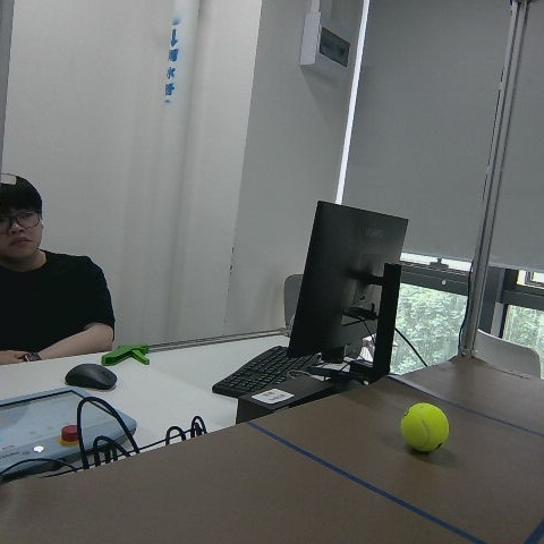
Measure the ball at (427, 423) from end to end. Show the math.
Real size ≈ 6.8 cm
Edge pixels: (410, 447), (439, 408)
Apparent size = √((439 - 410)² + (447 - 408)²) = 49 px
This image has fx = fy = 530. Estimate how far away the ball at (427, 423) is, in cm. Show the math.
Distance from the camera = focal length · real size / apparent size = 530 · 6.8 / 49 = 73.6 cm
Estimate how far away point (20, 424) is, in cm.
84.1
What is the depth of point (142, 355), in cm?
134.3
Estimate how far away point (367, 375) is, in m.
1.414
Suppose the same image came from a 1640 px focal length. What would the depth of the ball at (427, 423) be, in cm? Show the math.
Distance from the camera = focal length · real size / apparent size = 1640 · 6.8 / 49 = 227.6 cm
